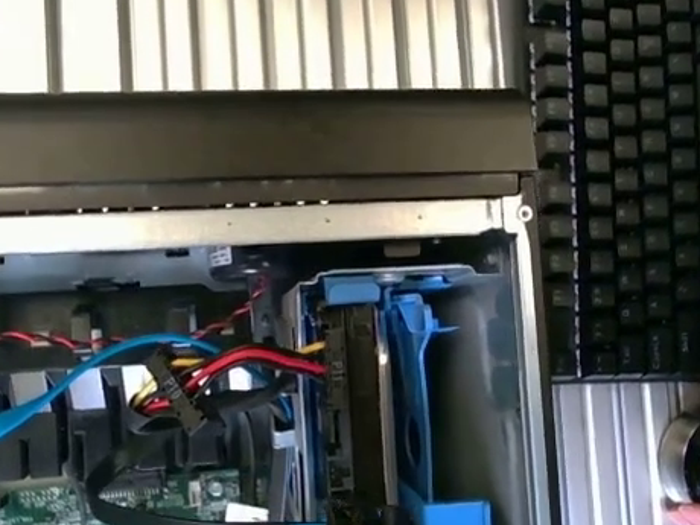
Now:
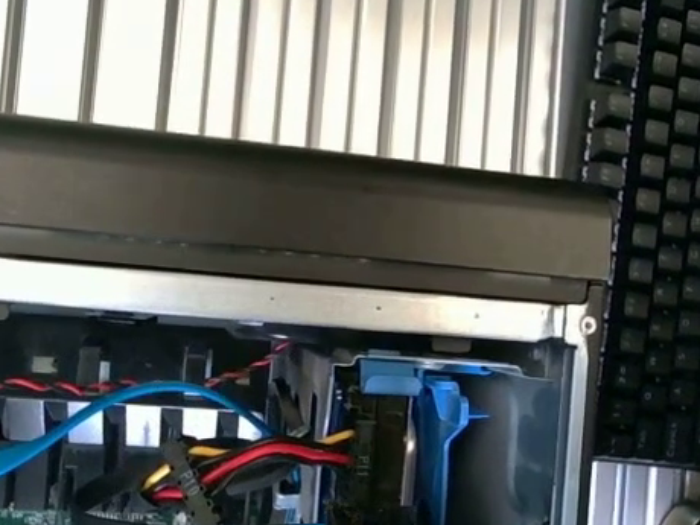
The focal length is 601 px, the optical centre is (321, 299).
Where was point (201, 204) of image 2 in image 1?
[155, 147]
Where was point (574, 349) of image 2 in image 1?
[515, 237]
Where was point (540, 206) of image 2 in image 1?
[464, 111]
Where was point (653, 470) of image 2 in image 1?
[646, 386]
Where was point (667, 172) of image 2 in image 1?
[611, 99]
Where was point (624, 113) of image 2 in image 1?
[561, 49]
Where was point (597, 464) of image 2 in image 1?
[590, 390]
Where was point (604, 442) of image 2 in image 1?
[589, 359]
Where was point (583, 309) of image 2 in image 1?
[518, 200]
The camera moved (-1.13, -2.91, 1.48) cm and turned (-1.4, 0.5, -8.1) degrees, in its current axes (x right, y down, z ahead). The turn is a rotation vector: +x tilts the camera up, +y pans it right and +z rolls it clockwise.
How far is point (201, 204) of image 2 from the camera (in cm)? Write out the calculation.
Same point in image 1: (155, 147)
Lens distortion: small
Corrected for the turn = (155, 147) rotated by (1.4, -0.5, 8.1) degrees = (173, 108)
Disparity in y = 108 - 204 = -96 px
Pixels from centre = 108 - 299 = -191 px
Depth = (focal length · move down - pixels from centre · move ahead) / disparity = (601 · (-2.91) - (-191) · 1.48) / (-96) = (-1748.91 - (-282.68)) / (-96) = -1466.23 / (-96) = 15.3 cm
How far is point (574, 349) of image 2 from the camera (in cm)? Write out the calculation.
Same point in image 1: (515, 237)
Lens distortion: small
Corrected for the turn = (515, 237) rotated by (1.4, -0.5, 8.1) degrees = (517, 250)
Disparity in y = 250 - 349 = -99 px
Pixels from centre = 250 - 299 = -49 px
Depth = (focal length · move down - pixels from centre · move ahead) / disparity = (601 · (-2.91) - (-49) · 1.48) / (-99) = (-1748.91 - (-72.52)) / (-99) = -1676.39 / (-99) = 16.9 cm
